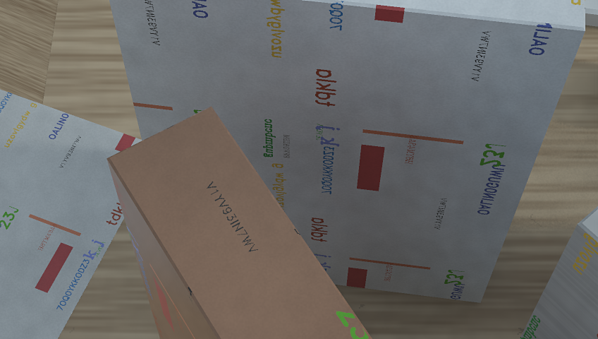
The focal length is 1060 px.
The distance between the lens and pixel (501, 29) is 33.1 cm.
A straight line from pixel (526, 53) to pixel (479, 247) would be 14.0 cm long.
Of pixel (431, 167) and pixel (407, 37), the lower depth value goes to pixel (407, 37).
